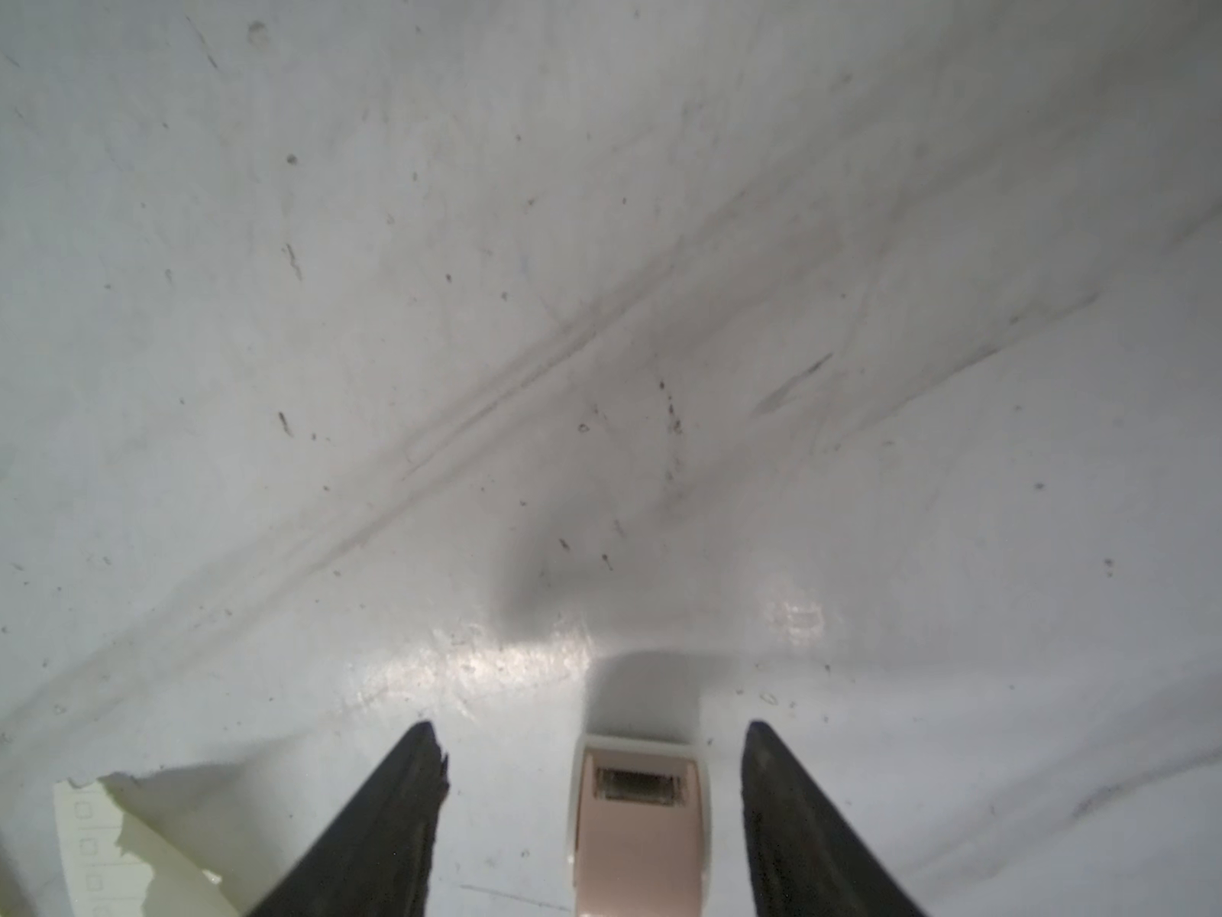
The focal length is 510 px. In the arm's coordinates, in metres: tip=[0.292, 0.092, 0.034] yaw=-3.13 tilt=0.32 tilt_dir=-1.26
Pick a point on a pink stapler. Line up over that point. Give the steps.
Pink stapler: pixel (637, 824)
Spot straight below the gripper: (602, 680)
Offset right in the picture ≈ 0.009 m
Offset up in the picture ≈ -0.015 m
Picture right, in the arm's axes = (cos(yaw), sin(yaw)) = (cos(-3.13), sin(-3.13)) = (-1.000, -0.012)
Picture up, in the arm's axes = (-sin(yaw), cos(yaw)) = (0.012, -1.000)
Move = offset right · picture right + offset up · picture up = 0.009 · (-1.000, -0.012) + (-0.015) · (0.012, -1.000) = (-0.009, 0.015) m
New position = tip + move = (0.292, 0.092) + (-0.009, 0.015) = (0.283, 0.107) m
Length of the move = √((-0.009)² + 0.015²) = 0.017 m
Lined up before moving (within 0.02 m)? 0.017 < 0.02, so yes
